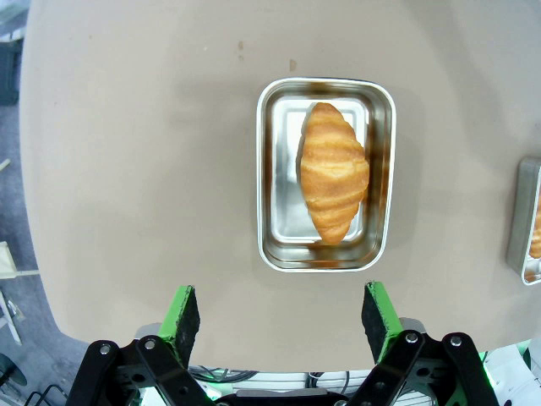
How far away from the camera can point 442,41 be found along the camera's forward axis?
27.7 centimetres

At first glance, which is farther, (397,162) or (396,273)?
(396,273)

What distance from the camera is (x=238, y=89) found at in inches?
11.94

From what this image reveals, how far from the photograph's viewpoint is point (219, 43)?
0.289 m

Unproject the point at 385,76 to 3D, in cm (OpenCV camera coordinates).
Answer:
(12.3, -14.1, 29.4)

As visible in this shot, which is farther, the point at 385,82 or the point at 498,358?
the point at 498,358

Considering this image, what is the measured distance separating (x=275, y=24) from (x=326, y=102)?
101 mm

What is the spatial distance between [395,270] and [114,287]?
1.221 feet

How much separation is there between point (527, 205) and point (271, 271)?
0.346m

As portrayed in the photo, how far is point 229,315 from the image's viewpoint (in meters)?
0.380

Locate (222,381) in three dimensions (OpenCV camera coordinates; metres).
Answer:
(-0.101, 0.370, 0.574)

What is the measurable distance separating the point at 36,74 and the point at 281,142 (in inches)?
13.45

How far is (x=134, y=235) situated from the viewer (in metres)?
0.353

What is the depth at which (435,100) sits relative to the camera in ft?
0.978

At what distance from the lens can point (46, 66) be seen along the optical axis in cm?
29.3

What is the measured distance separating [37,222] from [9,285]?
1.735m

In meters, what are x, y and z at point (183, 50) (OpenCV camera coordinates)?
(-0.094, -0.169, 0.292)

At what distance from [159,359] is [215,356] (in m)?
0.364

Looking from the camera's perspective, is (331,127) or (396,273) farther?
(396,273)

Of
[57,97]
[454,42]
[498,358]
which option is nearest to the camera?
[454,42]

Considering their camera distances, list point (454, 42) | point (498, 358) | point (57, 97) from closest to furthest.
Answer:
point (454, 42) < point (57, 97) < point (498, 358)

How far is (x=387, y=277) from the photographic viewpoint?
1.180ft

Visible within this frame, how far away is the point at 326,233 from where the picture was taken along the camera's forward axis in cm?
31.6
